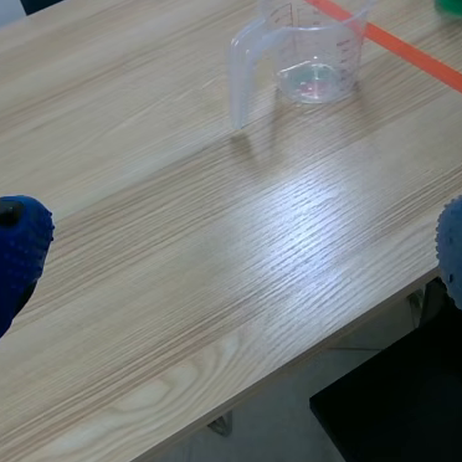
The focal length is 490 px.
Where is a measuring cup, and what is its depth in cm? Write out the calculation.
Pixel: (311, 45)
Edge pixels: (230, 63), (365, 23)
Apparent size = √((365 − 230)² + (63 − 23)²) = 141 px
Actual size ≈ 11.1 cm
Distance from the camera = focal length × actual size / apparent size = 490 × 11.1 / 141 = 38.6 cm
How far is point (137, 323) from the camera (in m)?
0.334
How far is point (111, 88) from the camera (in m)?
0.517
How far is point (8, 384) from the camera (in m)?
0.323
